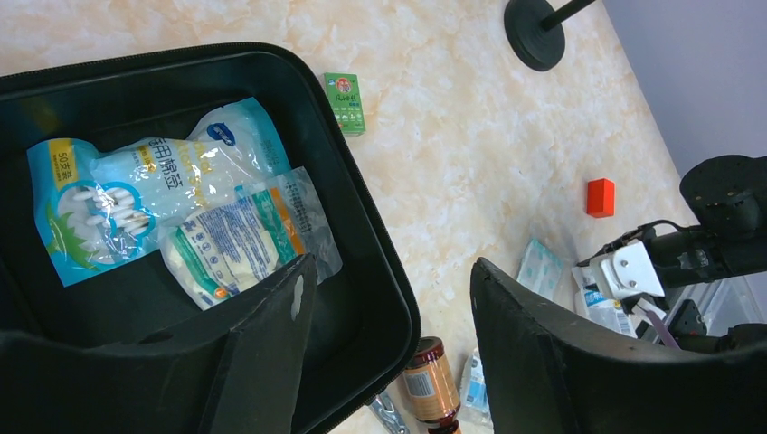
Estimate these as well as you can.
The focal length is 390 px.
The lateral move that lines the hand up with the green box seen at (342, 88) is 4.5 centimeters left.
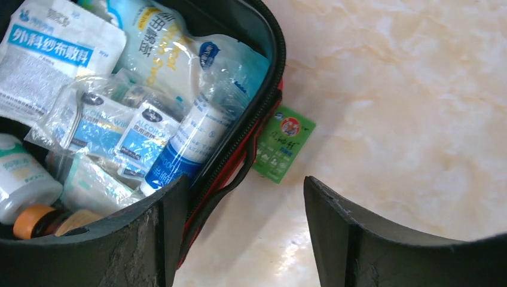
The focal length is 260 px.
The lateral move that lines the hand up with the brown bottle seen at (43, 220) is 16.0 centimeters left.
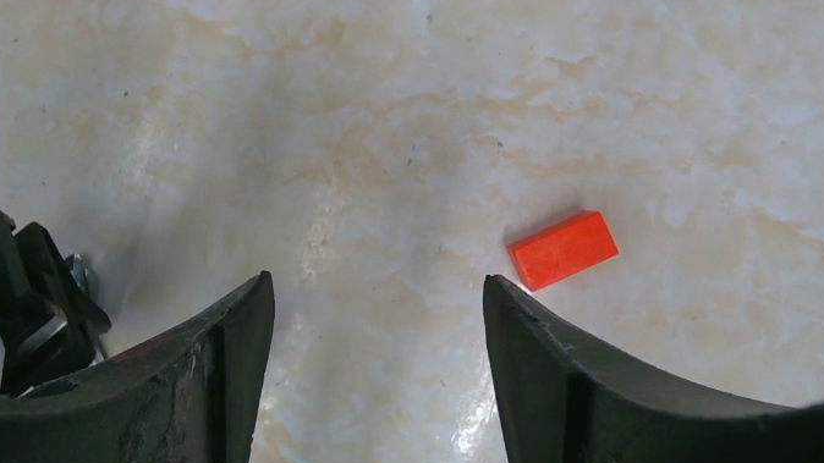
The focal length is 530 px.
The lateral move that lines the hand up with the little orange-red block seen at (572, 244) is 10.0 centimeters right.
